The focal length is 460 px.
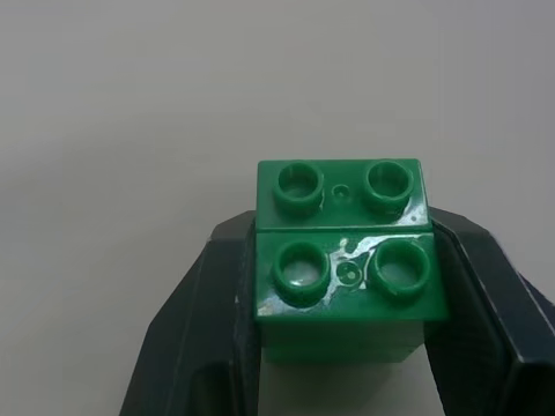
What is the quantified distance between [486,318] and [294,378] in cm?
4.5

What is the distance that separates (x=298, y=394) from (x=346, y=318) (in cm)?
2.8

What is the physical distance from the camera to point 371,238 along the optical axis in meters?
0.082

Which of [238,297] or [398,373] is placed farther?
[398,373]

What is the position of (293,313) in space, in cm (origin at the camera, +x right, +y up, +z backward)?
(0.3, -1.7, -7.5)

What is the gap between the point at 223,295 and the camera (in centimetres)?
6.8

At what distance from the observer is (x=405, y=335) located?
0.082 meters

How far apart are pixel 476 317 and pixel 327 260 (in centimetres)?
2.4

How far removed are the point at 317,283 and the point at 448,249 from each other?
0.023 metres

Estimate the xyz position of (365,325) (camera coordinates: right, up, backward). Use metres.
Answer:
(0.015, -0.020, -0.077)

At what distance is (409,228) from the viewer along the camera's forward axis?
8.3 cm

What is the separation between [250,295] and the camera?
7.6 cm

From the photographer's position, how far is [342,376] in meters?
0.095

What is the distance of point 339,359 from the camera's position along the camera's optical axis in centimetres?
9.5

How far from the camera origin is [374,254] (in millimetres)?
77

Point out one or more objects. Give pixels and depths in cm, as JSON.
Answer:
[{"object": "green cube", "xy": [345, 258], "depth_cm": 8.0}]
